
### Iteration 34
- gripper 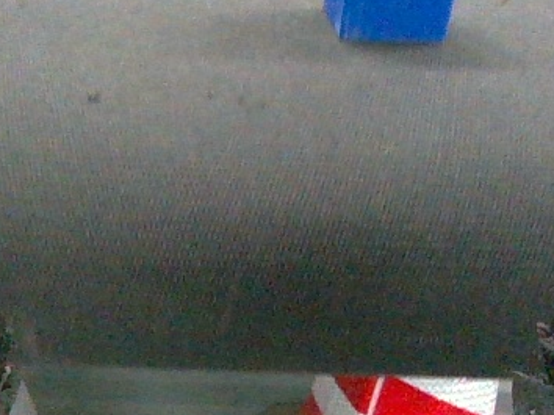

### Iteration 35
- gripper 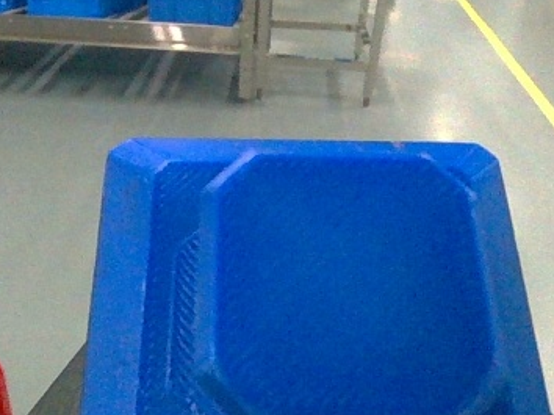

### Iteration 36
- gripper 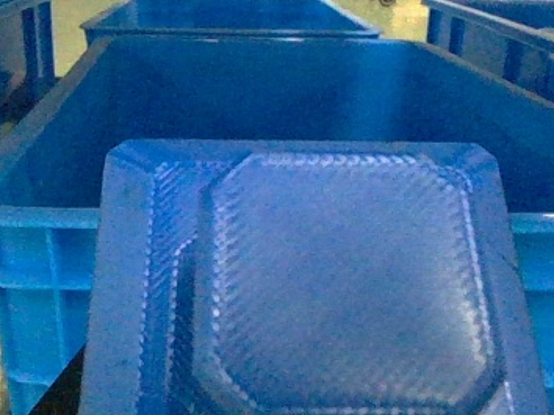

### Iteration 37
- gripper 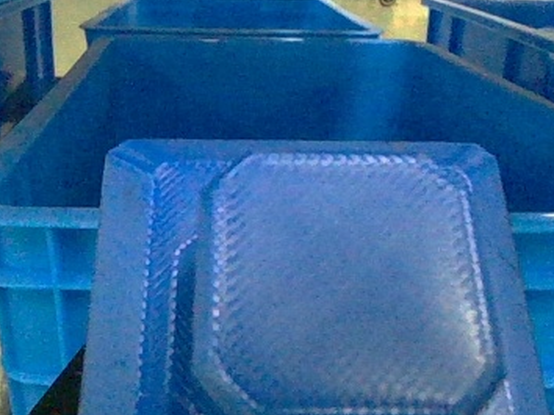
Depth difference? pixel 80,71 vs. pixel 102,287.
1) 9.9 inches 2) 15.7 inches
2
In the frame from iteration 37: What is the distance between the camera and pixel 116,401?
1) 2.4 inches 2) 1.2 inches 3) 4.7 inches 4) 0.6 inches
1
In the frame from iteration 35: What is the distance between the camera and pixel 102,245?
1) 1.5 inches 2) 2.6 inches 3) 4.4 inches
2
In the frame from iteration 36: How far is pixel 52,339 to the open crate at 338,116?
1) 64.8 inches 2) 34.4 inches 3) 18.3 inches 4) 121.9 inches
3
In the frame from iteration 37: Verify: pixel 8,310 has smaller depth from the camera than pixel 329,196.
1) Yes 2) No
2
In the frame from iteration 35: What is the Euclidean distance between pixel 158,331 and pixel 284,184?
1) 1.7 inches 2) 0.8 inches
2
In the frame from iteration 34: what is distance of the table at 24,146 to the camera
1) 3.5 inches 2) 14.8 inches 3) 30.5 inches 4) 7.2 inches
4
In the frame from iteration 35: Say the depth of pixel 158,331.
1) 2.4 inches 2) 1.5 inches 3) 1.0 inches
1
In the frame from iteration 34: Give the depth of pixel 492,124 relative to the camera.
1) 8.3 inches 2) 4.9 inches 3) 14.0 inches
1
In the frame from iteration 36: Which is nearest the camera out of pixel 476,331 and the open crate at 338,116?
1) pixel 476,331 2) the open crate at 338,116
1
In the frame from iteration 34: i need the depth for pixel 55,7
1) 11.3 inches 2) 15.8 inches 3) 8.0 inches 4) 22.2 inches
1
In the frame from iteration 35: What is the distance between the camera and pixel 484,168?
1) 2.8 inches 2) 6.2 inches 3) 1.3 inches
1
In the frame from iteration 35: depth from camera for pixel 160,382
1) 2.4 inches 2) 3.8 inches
1
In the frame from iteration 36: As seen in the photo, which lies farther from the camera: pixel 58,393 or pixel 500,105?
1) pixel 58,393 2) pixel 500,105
2
